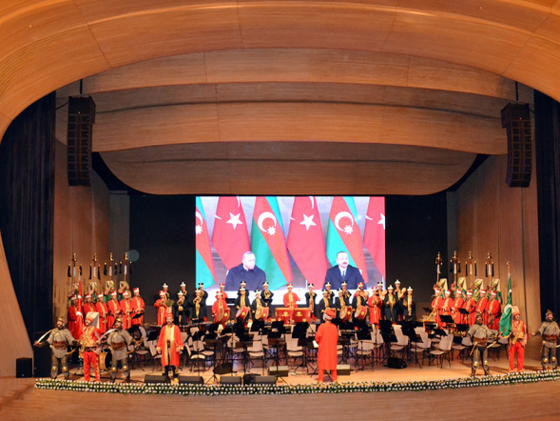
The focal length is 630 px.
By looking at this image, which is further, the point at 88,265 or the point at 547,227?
the point at 88,265

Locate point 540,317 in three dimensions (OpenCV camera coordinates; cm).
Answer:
(619, 254, 1485)

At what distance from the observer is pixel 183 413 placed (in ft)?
36.5

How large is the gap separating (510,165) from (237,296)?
9841 mm

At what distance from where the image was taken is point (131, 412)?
36.7 feet

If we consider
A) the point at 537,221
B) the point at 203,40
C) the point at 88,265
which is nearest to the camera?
the point at 203,40

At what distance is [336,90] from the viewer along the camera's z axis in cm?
1665

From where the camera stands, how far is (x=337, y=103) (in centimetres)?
1706

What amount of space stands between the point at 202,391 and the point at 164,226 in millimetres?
11614

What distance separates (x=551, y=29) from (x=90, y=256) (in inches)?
563

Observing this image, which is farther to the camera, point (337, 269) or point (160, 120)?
point (337, 269)

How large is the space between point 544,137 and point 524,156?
43.1 inches

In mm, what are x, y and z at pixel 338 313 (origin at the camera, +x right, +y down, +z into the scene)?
(1725, 3017, 18457)

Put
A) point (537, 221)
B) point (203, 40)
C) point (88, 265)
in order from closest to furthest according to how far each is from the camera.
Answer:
point (203, 40) < point (537, 221) < point (88, 265)

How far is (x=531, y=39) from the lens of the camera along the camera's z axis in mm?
11942

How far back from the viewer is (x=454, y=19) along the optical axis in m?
11.6

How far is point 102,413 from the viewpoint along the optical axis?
1125 centimetres

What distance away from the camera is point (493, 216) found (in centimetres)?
1871

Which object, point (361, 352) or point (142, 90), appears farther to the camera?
point (142, 90)

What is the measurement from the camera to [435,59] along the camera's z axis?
13369 mm

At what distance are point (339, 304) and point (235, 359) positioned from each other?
489cm

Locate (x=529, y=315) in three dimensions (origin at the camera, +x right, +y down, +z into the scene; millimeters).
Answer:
(6210, 2620, 15598)

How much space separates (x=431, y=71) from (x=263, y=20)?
469cm
